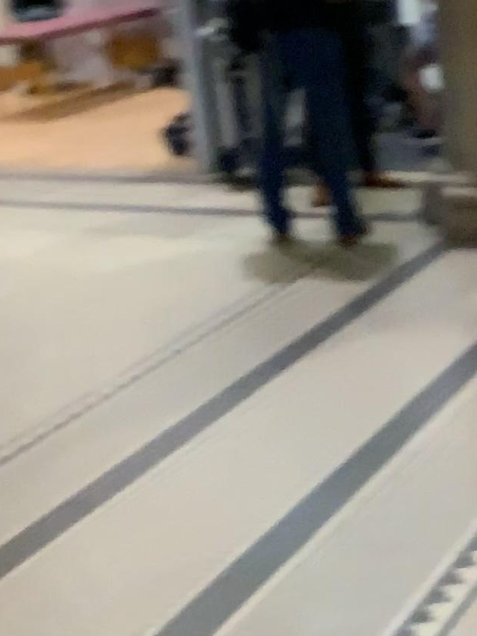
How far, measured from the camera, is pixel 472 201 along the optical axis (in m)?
4.96

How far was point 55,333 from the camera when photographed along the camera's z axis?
465 centimetres

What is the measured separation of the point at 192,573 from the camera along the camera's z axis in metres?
2.92

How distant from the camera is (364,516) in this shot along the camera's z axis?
3.08 meters

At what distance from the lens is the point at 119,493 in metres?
3.33

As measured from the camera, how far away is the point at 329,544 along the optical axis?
2.97 metres

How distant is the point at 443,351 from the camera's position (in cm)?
407
